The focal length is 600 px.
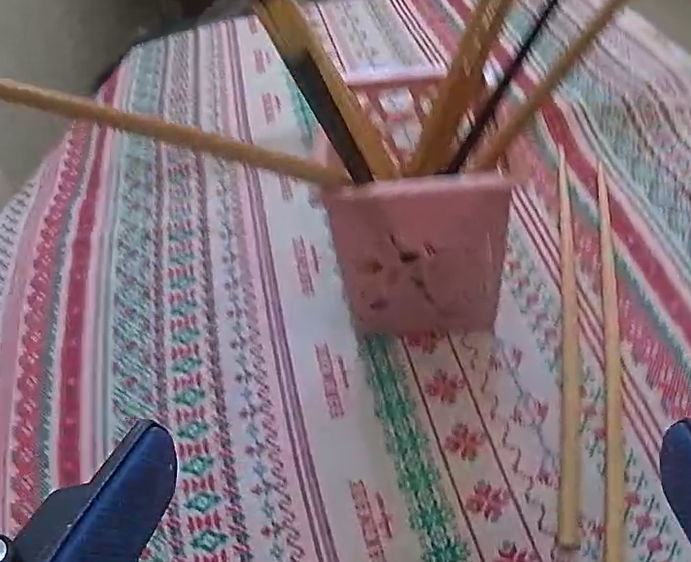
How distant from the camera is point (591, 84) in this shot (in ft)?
1.235

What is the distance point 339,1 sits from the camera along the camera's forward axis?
496 mm

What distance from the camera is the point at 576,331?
0.268m

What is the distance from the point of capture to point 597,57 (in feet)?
1.313

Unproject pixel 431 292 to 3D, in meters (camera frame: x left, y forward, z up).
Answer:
(-0.037, 0.256, -0.005)

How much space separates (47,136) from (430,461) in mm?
702

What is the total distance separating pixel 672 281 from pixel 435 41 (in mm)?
264

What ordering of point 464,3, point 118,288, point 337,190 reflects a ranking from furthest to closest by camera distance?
1. point 464,3
2. point 118,288
3. point 337,190

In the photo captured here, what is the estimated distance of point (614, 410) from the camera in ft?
0.779

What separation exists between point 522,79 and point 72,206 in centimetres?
32.5

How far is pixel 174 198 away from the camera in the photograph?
1.212ft

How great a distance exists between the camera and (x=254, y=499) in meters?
0.243

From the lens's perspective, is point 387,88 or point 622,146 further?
point 622,146

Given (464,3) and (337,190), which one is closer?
(337,190)

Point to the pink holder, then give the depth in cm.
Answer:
(417, 248), 23.1 cm

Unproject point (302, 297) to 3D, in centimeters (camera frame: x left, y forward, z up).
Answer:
(2.2, 30.6, -0.8)

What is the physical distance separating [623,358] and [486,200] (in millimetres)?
114

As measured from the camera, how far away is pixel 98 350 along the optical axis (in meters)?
0.302
